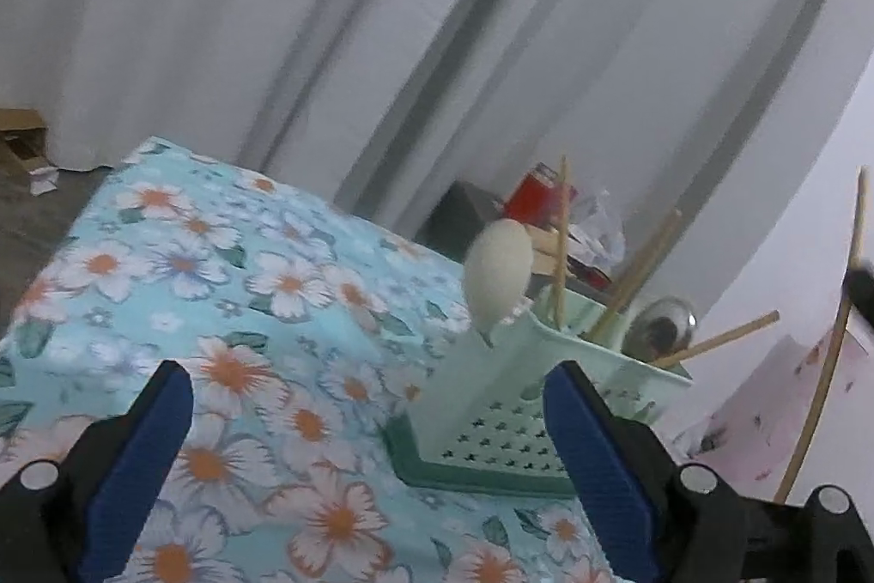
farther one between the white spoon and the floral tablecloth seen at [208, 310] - The floral tablecloth.
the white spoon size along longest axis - 3 in.
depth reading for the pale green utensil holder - 12 in.
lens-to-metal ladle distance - 13 in.
